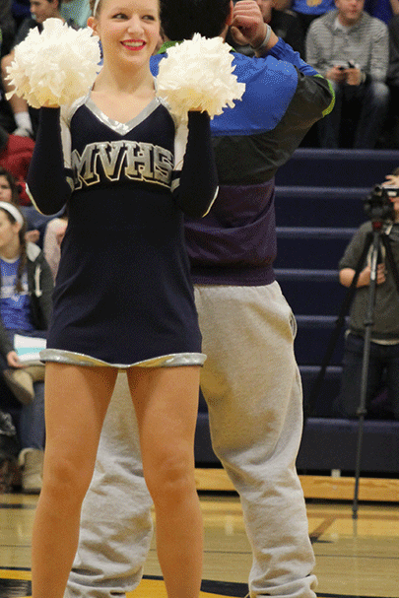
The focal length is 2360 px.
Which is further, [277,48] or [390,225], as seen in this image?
[390,225]

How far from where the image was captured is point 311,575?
16.6 ft

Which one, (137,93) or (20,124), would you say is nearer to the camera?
(137,93)

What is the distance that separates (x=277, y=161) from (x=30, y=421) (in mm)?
6591

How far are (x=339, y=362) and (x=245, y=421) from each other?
320 inches

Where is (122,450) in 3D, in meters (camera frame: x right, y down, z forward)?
(-0.17, 0.33, 5.08)

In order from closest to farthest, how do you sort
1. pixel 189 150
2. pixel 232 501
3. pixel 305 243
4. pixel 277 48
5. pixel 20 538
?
pixel 189 150 → pixel 277 48 → pixel 20 538 → pixel 232 501 → pixel 305 243

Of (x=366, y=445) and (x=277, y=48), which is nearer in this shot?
(x=277, y=48)

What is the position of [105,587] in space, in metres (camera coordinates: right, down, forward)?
(-0.20, 0.61, 5.03)

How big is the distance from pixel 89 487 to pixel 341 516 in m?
5.32

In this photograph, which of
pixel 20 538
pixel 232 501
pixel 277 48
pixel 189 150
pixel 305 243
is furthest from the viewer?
pixel 305 243

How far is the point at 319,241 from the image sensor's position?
14.3m

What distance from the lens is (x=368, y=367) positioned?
11.6 metres

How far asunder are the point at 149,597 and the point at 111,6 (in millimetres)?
2157

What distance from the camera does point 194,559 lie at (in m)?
4.63

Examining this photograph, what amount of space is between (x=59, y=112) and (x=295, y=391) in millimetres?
1028

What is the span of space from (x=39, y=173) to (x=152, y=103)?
36cm

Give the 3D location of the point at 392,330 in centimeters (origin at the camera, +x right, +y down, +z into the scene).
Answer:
(95, 16, 1160)

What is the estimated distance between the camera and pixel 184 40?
471 cm

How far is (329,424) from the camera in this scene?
1147cm

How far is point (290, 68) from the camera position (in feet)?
16.9

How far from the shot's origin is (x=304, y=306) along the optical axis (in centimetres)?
1369

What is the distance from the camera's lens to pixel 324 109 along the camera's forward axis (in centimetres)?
515
